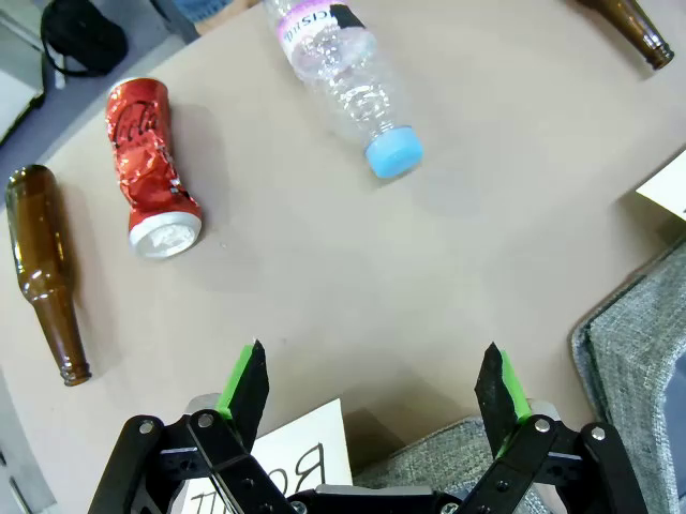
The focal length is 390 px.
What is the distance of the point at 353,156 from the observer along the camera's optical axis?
0.849ft

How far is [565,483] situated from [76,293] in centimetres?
36.0

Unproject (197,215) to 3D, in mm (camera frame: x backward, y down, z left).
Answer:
(-246, -42, 104)

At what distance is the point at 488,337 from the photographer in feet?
0.78

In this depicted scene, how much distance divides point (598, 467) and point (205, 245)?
0.26 metres

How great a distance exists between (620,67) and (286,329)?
0.35 metres

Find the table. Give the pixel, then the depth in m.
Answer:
(482,237), 0.243 m

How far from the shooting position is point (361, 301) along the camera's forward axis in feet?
0.82

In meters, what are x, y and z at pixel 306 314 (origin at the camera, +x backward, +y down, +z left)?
(-0.253, 0.024, 0.030)

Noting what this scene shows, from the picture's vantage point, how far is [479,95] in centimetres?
25.2

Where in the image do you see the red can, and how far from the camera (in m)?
[151, 165], 0.232 m

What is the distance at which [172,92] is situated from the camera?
0.936 feet

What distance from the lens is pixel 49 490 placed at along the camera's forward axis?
0.27 meters

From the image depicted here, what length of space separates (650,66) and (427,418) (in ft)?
1.18

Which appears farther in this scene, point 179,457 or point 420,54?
point 420,54

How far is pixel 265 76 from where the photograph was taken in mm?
274

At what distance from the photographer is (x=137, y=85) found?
237 mm
